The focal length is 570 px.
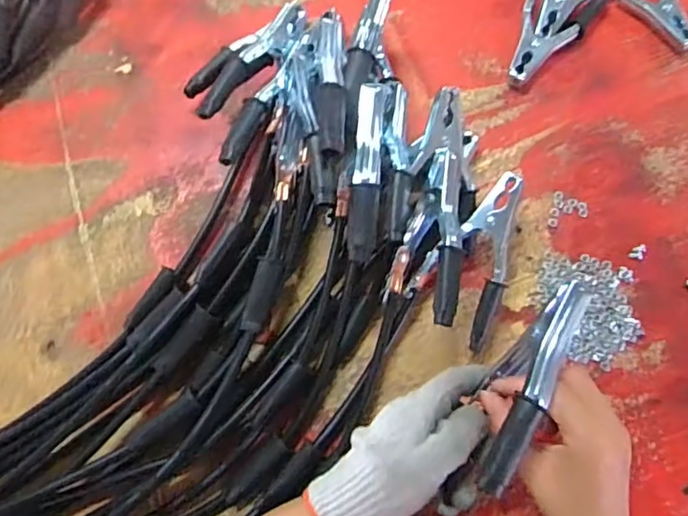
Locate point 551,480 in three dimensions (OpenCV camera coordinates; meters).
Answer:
(0.132, 0.141, 0.363)

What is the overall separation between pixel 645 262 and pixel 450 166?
0.20m

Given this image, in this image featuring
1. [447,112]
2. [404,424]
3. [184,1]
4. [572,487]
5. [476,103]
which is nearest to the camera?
[572,487]

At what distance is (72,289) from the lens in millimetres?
536

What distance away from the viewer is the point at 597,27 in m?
0.57

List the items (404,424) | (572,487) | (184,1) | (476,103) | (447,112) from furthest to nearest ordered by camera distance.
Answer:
(184,1)
(476,103)
(447,112)
(404,424)
(572,487)

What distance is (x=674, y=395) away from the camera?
475 millimetres

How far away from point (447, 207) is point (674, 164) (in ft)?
0.84

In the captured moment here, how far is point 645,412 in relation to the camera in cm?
47.0

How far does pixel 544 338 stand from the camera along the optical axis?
36.8 centimetres

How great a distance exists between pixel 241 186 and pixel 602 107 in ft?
1.21

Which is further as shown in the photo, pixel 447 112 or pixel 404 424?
pixel 447 112

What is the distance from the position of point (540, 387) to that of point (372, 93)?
26.3cm

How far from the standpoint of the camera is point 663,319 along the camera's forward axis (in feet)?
1.60

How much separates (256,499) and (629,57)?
1.802ft

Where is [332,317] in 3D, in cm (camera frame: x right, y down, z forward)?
(-0.8, 4.9, 49.1)

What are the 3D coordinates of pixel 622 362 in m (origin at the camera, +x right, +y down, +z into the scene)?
(0.240, 0.090, 0.480)

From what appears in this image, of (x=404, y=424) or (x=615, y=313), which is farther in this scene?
(x=615, y=313)

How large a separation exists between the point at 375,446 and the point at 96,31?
20.10 inches

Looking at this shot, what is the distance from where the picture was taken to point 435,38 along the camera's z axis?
591 millimetres

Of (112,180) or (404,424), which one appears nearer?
(404,424)

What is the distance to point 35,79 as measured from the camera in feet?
1.95

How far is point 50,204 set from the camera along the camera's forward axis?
0.56m
